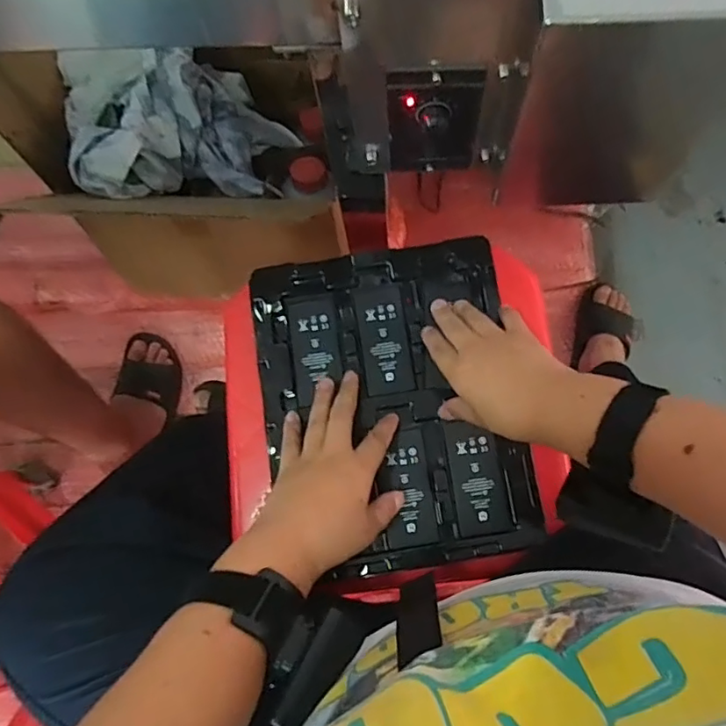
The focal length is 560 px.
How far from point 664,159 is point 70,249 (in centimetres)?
115.0

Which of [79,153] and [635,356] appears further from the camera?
[635,356]

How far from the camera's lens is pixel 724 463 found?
0.267 meters

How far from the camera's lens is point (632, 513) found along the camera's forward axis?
1.084 feet

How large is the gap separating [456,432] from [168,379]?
693 millimetres

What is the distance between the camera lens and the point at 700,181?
106.3 cm

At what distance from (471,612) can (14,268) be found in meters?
1.119

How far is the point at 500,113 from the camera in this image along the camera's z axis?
14.76 inches

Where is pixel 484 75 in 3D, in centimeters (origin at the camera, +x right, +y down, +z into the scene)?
(7.3, -17.2, 34.3)

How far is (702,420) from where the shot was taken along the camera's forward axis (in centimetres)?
27.9

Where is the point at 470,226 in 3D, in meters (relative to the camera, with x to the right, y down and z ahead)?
(0.197, -0.246, 1.028)

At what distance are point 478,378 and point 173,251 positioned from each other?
624 mm

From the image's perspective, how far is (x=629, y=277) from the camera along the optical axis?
3.428 feet

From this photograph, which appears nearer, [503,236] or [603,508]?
[603,508]

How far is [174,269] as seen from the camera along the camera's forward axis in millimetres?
915

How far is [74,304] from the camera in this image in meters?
1.048

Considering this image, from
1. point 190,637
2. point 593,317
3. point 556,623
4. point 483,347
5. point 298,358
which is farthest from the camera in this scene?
point 593,317

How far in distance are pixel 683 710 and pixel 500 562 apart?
28.5 centimetres

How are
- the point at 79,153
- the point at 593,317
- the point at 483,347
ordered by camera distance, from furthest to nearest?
1. the point at 593,317
2. the point at 79,153
3. the point at 483,347

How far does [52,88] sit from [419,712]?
0.892m

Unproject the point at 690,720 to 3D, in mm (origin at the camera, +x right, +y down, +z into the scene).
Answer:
(104, 113, 166)

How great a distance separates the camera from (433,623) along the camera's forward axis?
0.297 m

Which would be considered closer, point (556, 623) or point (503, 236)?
point (556, 623)
